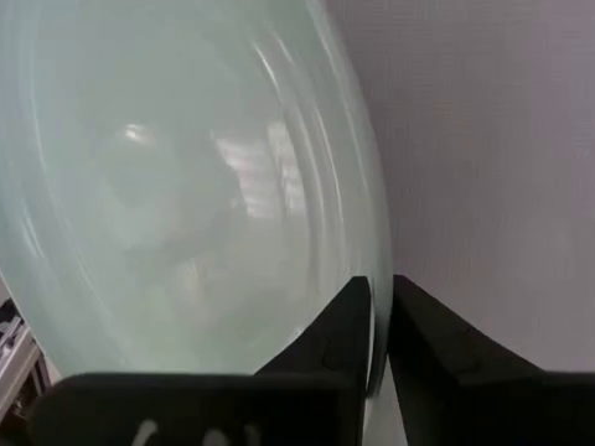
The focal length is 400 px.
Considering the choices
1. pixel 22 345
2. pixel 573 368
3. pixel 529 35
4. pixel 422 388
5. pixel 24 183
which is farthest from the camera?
pixel 22 345

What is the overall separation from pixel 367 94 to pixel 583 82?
0.070 meters

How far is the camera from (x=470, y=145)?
0.444 ft

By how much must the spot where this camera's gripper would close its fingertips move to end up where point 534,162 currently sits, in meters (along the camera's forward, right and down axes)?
(0.020, 0.058, -0.040)

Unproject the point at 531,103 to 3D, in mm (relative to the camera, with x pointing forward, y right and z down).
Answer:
(123, 76, -39)

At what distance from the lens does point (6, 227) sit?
20.5 centimetres

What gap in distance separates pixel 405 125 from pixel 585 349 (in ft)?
0.346

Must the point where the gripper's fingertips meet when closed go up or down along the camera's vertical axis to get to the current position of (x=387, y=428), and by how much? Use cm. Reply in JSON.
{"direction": "down", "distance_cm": 7.8}

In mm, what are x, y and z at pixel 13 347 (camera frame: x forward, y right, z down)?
(292, -193, 85)

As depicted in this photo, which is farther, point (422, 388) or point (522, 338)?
point (522, 338)

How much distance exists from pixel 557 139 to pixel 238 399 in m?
0.132

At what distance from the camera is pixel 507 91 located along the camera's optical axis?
125mm

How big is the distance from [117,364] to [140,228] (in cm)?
6.8

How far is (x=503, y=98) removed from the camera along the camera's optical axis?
126mm

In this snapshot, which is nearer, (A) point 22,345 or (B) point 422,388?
(B) point 422,388

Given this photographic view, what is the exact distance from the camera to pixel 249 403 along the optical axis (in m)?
0.034

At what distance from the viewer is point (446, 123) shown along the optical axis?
13.7 cm

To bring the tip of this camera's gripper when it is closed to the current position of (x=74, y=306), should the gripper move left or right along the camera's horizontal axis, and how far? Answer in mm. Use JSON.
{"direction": "left", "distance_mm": 127}

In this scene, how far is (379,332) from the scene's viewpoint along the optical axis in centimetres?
9.6

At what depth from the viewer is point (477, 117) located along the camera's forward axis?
0.432 feet

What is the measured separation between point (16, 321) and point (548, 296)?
1.083ft

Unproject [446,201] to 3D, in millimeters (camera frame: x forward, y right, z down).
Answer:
(145, 56, -8)

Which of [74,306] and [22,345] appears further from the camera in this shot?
[22,345]

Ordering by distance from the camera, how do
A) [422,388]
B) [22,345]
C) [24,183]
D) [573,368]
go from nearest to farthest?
[422,388] → [573,368] → [24,183] → [22,345]

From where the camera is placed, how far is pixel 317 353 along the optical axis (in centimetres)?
6.4

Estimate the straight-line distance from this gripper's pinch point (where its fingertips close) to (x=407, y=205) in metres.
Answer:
0.056

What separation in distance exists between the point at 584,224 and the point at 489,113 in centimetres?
4.9
